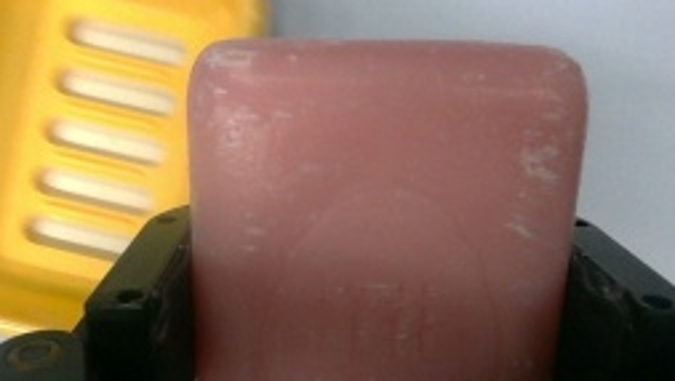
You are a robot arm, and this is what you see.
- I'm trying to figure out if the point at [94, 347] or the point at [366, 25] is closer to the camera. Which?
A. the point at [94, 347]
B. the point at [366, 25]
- A
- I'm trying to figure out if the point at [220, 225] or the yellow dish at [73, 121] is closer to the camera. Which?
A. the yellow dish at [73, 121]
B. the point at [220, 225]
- B
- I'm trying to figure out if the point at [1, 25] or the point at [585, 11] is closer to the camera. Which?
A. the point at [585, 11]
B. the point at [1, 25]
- B
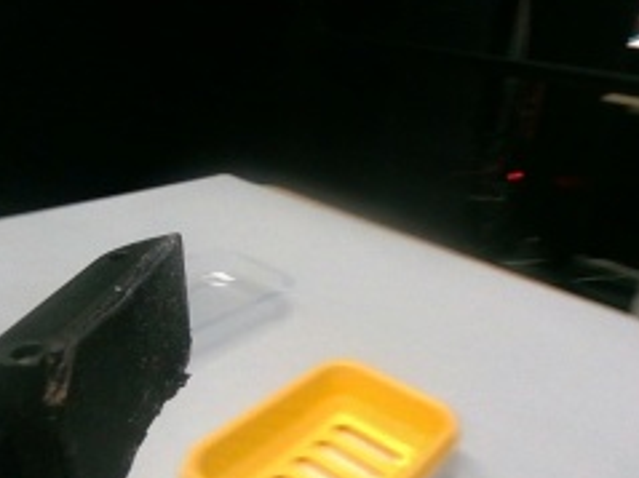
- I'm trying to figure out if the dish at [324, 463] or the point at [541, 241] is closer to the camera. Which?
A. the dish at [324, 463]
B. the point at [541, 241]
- A
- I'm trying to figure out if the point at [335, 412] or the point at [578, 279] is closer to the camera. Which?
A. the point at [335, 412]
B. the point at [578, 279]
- A
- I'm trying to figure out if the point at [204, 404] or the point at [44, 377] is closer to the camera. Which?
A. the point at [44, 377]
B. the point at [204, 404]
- A
